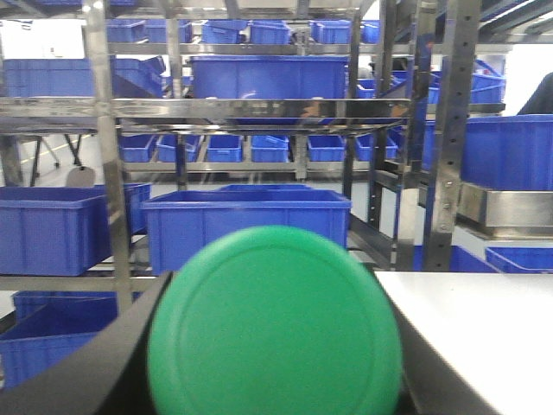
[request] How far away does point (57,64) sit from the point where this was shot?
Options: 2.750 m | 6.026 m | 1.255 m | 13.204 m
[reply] 1.255 m
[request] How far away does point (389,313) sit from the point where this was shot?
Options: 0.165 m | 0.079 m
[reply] 0.079 m
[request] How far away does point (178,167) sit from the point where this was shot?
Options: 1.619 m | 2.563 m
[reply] 1.619 m
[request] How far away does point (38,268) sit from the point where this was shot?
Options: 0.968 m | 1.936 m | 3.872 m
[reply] 0.968 m
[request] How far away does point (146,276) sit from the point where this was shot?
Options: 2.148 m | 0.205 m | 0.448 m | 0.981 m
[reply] 0.981 m
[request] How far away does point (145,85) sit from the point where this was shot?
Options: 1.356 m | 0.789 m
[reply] 1.356 m
